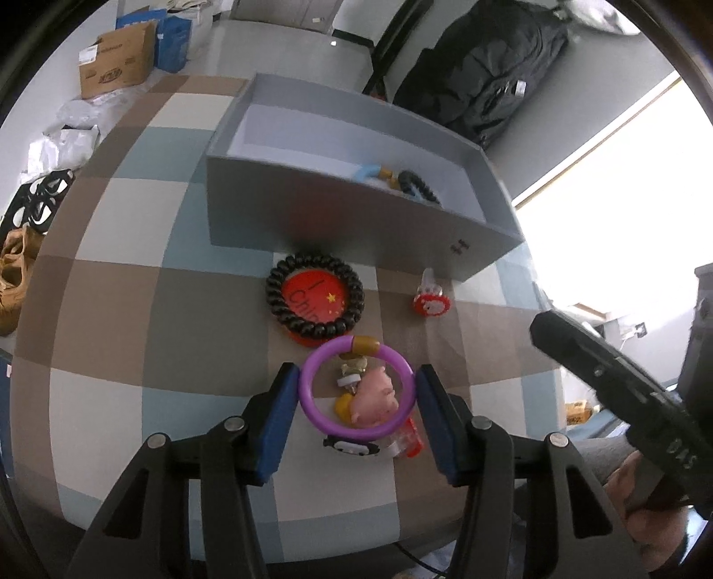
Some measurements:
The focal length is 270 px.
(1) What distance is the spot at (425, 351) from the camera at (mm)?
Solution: 165
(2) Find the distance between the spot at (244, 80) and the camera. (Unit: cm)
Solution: 19.8
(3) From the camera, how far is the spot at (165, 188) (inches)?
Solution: 5.2
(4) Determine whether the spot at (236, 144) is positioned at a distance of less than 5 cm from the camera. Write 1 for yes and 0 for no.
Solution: 0
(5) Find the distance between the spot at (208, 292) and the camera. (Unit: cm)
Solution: 12.5
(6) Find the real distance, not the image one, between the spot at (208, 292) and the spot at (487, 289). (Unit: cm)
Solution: 20.3
